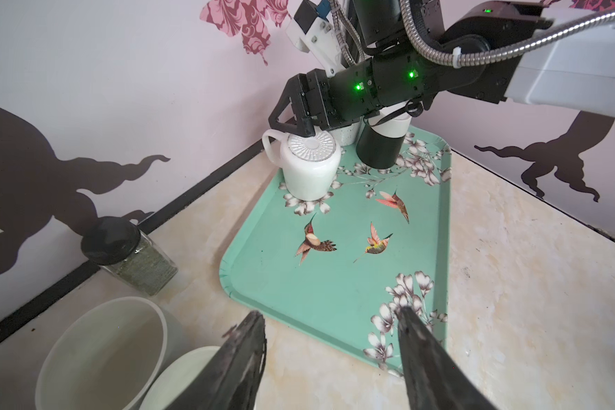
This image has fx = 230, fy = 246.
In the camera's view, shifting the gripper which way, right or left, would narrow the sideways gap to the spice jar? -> left
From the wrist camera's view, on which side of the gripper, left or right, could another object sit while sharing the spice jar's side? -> left
